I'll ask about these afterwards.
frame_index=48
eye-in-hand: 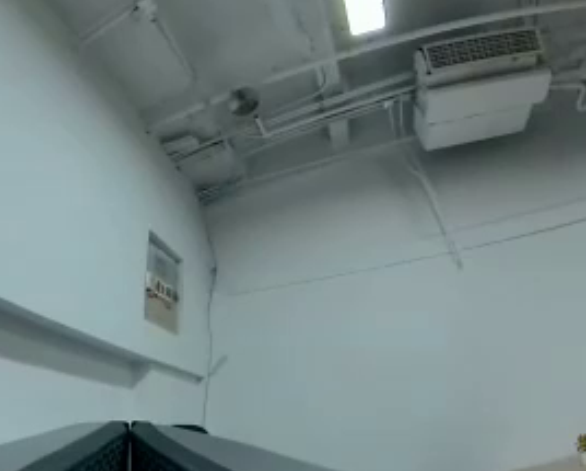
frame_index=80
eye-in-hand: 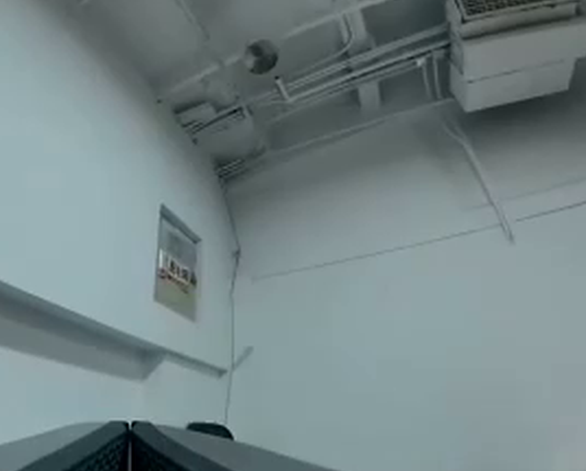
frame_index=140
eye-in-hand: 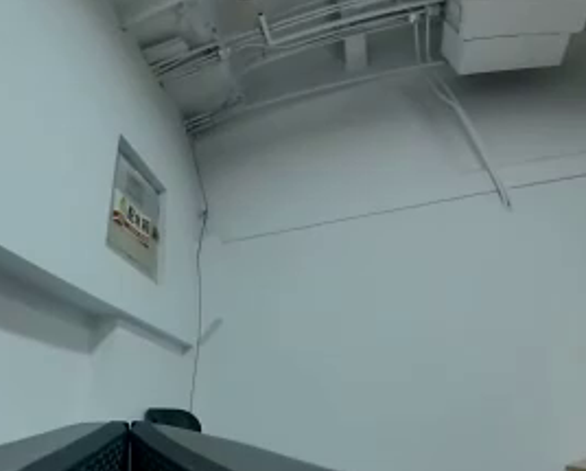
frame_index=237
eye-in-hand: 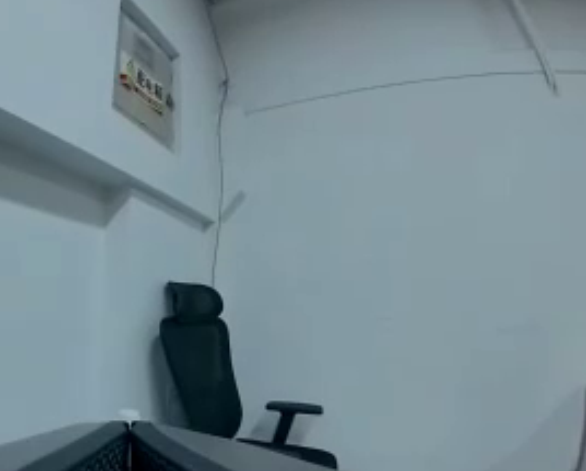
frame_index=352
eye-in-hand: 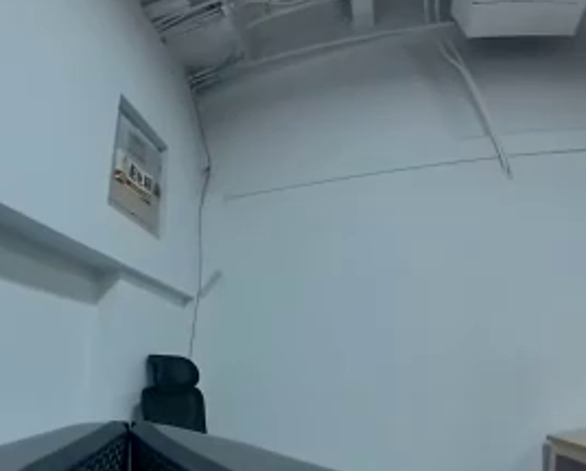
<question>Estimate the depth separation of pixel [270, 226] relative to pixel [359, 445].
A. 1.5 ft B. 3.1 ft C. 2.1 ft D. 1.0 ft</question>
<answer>A</answer>
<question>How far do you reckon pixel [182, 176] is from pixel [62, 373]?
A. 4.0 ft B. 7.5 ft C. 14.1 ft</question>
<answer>A</answer>
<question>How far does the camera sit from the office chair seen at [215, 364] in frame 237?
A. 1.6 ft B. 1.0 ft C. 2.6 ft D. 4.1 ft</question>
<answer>D</answer>
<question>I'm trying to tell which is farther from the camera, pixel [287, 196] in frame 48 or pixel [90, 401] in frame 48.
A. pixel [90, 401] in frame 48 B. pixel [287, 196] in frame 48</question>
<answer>B</answer>
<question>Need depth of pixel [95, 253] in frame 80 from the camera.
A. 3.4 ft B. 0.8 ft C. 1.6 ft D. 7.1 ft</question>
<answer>A</answer>
